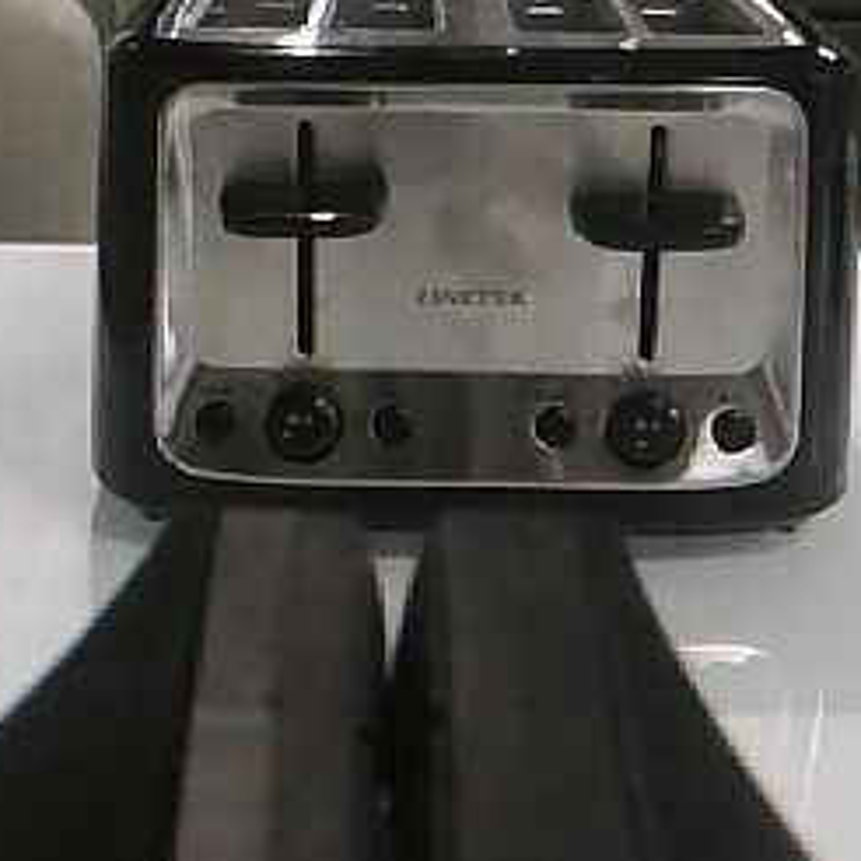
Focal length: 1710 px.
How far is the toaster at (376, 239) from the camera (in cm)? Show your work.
Actual size ≈ 24.9 cm
Edges: (98, 233), (850, 250)
Size in pixels = √((850 − 98)² + (250 − 233)²) = 752 px
Depth = focal length × actual size ÷ size in pixels = 1710 × 24.9 ÷ 752 = 56.6 cm
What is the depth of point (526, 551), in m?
0.11
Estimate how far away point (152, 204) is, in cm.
56.3
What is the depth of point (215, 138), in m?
0.56
